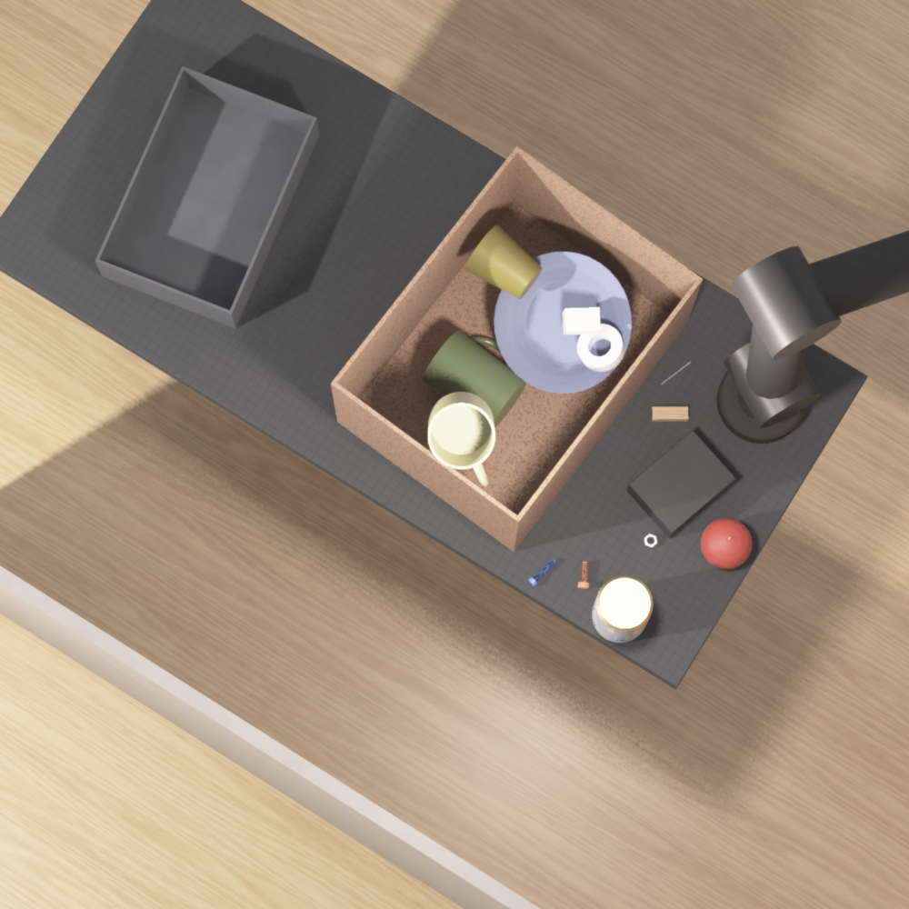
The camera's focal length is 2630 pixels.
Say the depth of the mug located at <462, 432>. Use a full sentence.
The mug located at <462, 432> lies at roughly 11.2 feet from the camera.

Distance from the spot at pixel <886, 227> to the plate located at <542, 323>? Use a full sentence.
The 3D distance between the plate located at <542, 323> and the spot at pixel <886, 227> comes to 3.3 feet.

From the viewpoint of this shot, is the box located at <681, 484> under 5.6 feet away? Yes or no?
no

